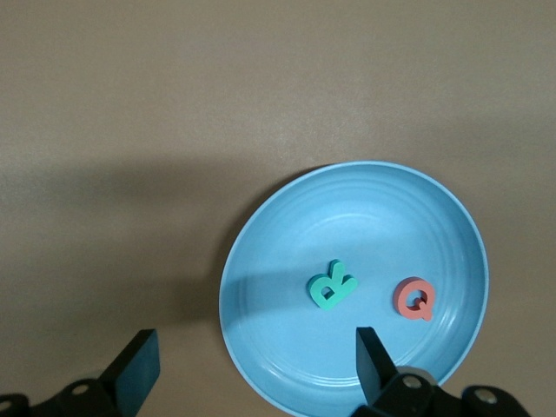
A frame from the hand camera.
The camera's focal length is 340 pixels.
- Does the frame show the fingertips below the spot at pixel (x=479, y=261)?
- yes
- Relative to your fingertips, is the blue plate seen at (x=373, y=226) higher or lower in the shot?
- higher
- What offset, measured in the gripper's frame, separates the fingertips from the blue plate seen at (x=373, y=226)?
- 8.2 centimeters to the right; 3.7 centimeters up; 9.1 centimeters forward
